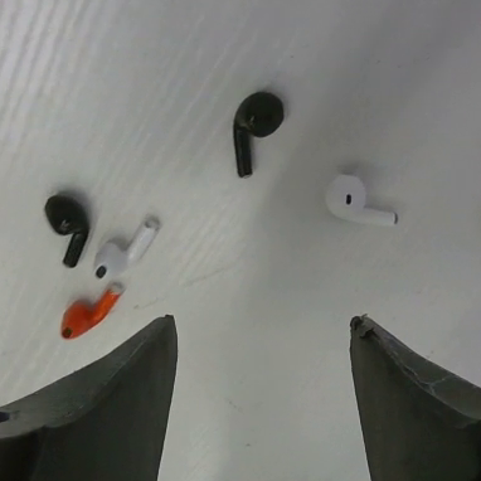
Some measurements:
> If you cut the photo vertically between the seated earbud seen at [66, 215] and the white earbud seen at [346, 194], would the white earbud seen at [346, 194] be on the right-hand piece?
Yes
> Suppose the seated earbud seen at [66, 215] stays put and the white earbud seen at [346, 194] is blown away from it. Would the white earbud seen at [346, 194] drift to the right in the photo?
Yes
